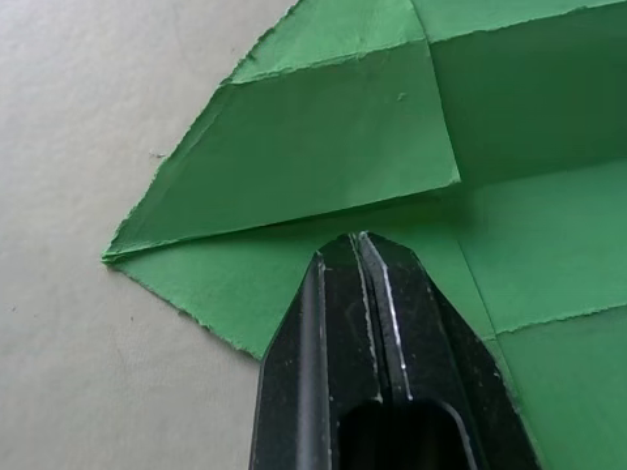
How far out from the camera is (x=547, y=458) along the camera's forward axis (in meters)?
0.087

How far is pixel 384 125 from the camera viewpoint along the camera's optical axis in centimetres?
10.5

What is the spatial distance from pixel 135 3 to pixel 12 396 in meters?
0.104

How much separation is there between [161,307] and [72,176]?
3.8 cm

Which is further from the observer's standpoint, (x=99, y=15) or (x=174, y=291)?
(x=99, y=15)

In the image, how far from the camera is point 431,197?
10.8 cm

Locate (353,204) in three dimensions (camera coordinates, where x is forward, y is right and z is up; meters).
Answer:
(0.105, 0.008, 0.006)

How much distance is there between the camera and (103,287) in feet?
0.342

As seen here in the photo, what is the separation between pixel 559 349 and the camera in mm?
95

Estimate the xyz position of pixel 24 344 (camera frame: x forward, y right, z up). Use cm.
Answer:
(9.9, -5.6, -2.1)

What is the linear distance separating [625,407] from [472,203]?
47 mm

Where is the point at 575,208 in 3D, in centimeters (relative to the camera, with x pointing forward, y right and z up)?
(10.9, 5.6, 0.6)

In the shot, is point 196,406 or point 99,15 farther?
point 99,15

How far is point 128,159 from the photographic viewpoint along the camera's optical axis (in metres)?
0.117

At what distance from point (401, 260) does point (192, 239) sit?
0.146 feet

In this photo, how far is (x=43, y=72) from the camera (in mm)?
128

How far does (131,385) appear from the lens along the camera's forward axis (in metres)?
0.097

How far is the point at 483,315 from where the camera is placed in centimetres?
9.8

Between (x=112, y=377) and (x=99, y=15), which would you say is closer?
(x=112, y=377)

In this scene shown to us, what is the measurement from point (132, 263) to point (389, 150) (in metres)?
0.058

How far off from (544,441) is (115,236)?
9.1 cm
